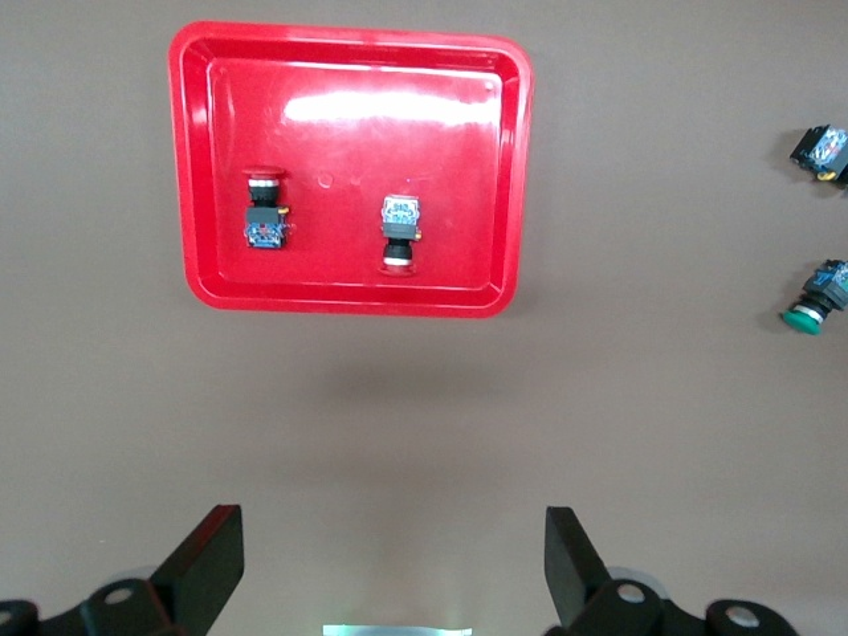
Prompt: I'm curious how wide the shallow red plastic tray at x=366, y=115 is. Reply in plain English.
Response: The width of the shallow red plastic tray at x=366, y=115 is 33.0 cm.

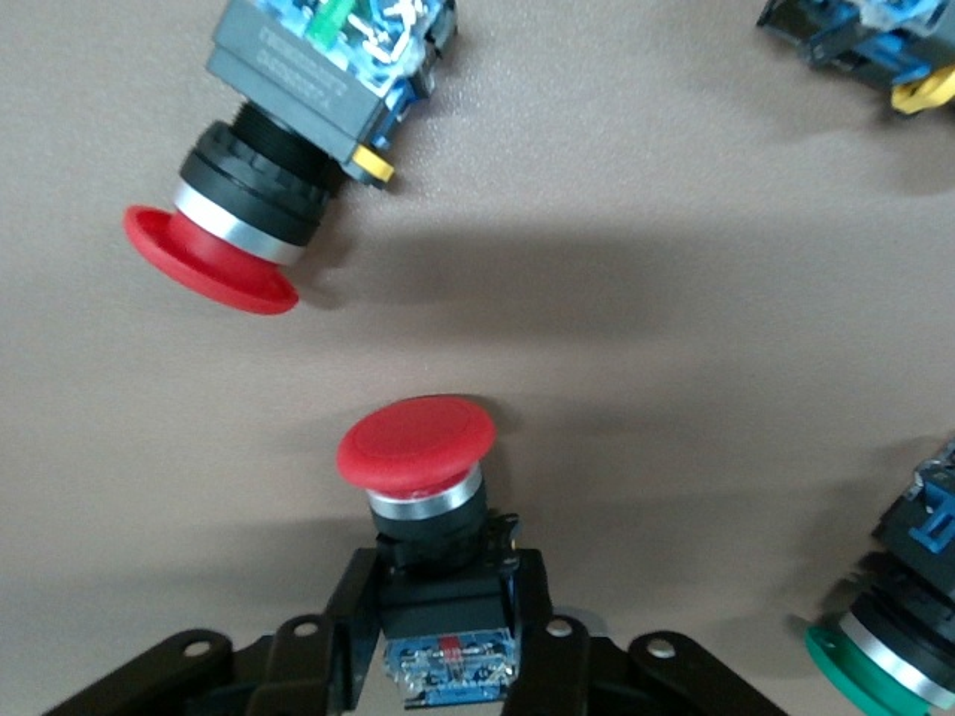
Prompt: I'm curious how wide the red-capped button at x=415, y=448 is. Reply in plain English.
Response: The width of the red-capped button at x=415, y=448 is 3.8 cm.

